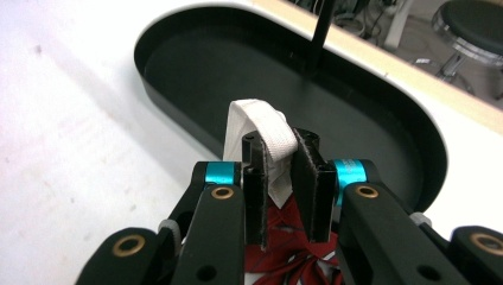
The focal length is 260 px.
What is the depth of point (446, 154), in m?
0.19
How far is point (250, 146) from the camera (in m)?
0.09
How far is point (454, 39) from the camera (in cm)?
80.9
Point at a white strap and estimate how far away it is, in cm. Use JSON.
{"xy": [269, 139], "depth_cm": 9.2}
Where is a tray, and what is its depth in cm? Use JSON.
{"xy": [249, 65], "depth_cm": 28.1}
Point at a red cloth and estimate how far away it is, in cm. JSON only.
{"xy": [291, 244], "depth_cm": 16.1}
